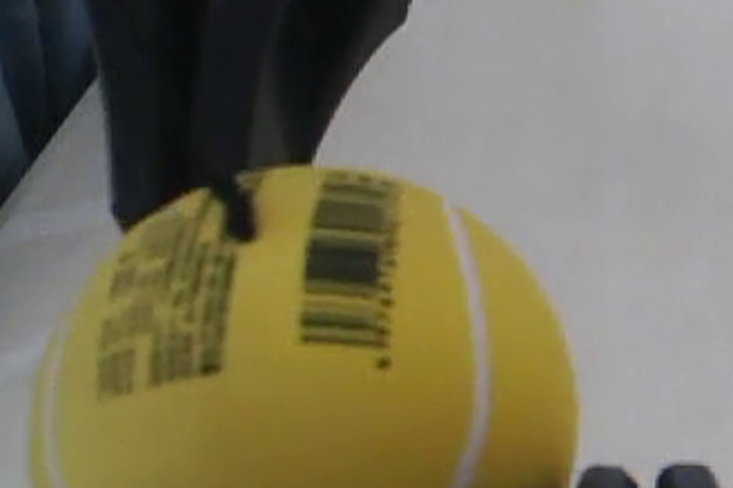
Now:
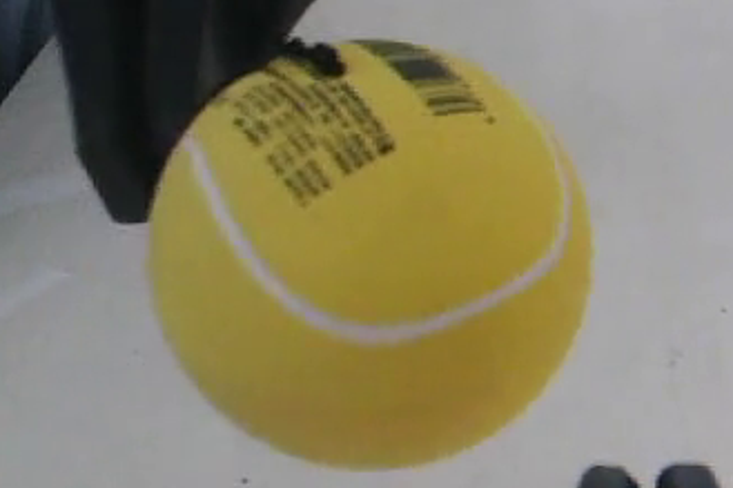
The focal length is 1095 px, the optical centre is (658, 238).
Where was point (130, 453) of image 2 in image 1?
out of view
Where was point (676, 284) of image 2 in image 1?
out of view
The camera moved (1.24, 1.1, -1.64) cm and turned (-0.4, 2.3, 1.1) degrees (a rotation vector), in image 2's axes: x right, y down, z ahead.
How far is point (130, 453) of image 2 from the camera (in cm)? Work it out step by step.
Match in image 1: out of view, so can't triangulate
Estimated depth ≈ 33.3 cm
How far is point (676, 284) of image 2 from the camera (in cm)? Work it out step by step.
Match in image 1: out of view, so can't triangulate
Estimated depth ≈ 35.3 cm
